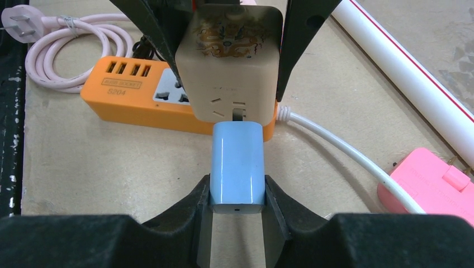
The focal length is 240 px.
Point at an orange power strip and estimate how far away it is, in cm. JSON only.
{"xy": [121, 94], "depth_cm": 19.2}
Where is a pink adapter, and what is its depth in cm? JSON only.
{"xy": [433, 181], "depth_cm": 17.0}
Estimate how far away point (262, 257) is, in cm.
16.3
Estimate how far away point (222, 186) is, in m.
0.111
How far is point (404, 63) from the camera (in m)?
0.213
